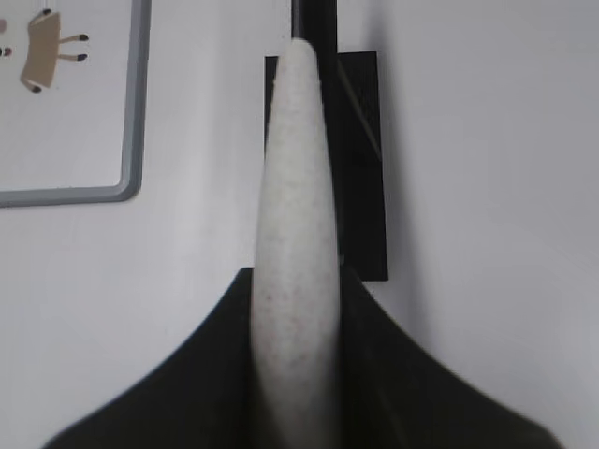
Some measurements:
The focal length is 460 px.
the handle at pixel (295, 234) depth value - 4 in
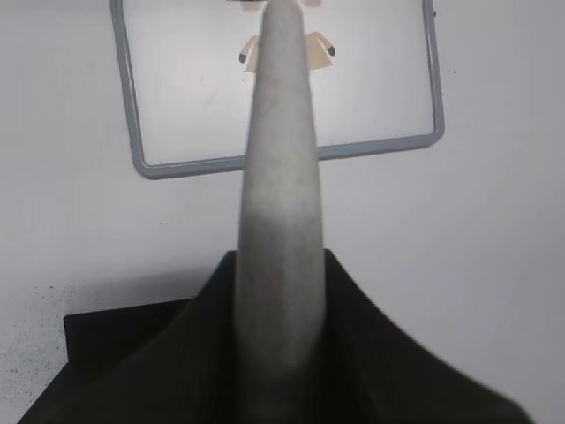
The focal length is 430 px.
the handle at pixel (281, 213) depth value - 4 in
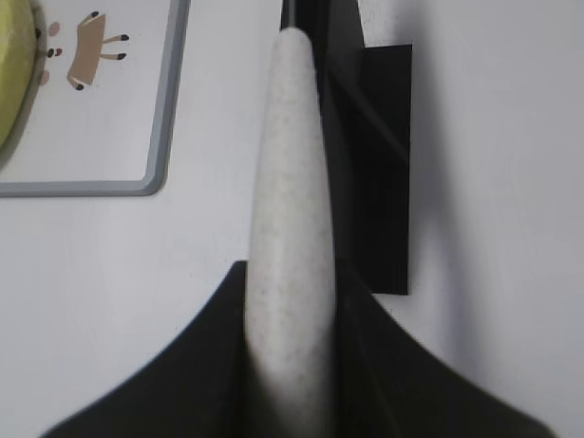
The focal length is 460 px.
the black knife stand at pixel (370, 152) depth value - 10 in
